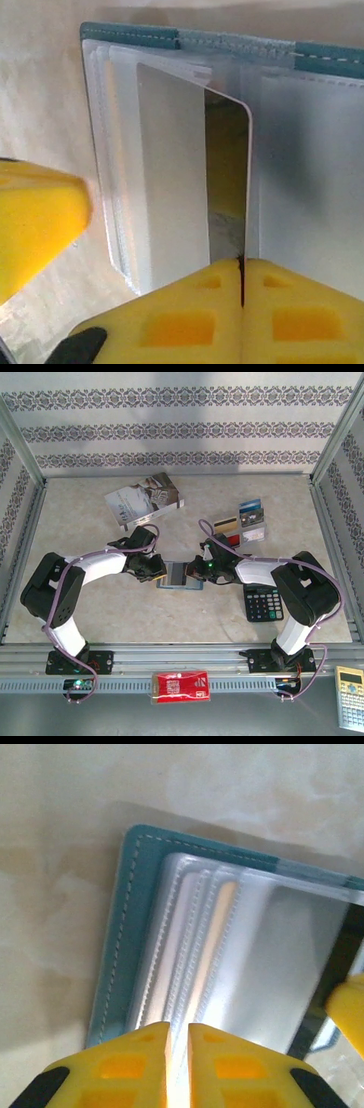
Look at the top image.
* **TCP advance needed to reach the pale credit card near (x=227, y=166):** 27 mm
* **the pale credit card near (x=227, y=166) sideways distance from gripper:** left 3 mm
